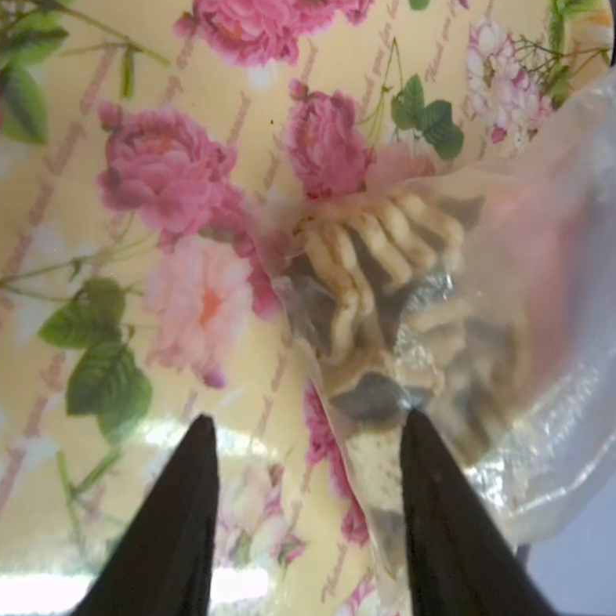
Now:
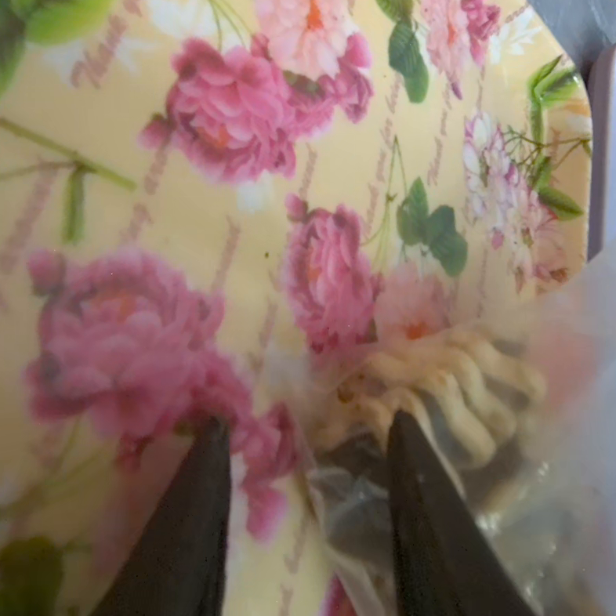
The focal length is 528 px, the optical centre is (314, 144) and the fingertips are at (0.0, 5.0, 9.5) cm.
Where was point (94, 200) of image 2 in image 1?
[141, 71]
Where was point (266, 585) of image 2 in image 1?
[267, 351]
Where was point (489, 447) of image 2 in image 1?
[406, 273]
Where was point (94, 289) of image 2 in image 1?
[142, 131]
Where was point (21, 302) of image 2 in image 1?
[94, 133]
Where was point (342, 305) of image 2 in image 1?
[336, 167]
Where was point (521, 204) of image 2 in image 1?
[530, 107]
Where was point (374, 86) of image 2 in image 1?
out of view
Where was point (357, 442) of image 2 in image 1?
[298, 259]
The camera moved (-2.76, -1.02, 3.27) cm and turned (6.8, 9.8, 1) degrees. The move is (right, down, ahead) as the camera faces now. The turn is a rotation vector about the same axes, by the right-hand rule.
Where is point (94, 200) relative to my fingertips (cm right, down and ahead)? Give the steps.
Match in image 1: (141, 71)
Lens distortion: small, but non-square pixels can throw off triangulation
Depth by eye ≈ 9.2 cm
Right of the camera = (x - centre x) * depth / focal length = (94 - 314) * 9.2 / 528 = -3.8 cm
Down from the camera = (y - centre y) * depth / focal length = (200 - 144) * 9.2 / 528 = 1.0 cm
From the fingertips = (right, down, depth) - fingertips = (-3.8, 1.0, 9.2) - (0.0, 5.0, 9.5) = (-3.8, -4.0, -0.3) cm
Between the fingers? no
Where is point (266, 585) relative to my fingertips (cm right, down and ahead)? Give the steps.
Match in image 1: (267, 351)
Lens distortion: small
Without the rotation = (267, 351) rotated by (-6.8, -9.8, -1) degrees = (173, 437)
Disparity in y = 437 - 585 = -148 px
Pixels from centre = 437 - 144 = 293 px
Depth = (focal length * move down - pixels from centre * move ahead) / disparity = (528 * (-1.02) - 293 * 3.27) / (-148) = (-538.56 - 958.11) / (-148) = -1496.67 / (-148) = 10.1 cm
Right of the camera ≈ -0.9 cm
Down from the camera ≈ 7.9 cm
From the fingertips = (right, down, depth) - fingertips = (-0.9, 7.9, 10.1) - (0.0, 5.0, 9.5) = (-0.9, 2.9, 0.6) cm
Between the fingers? no
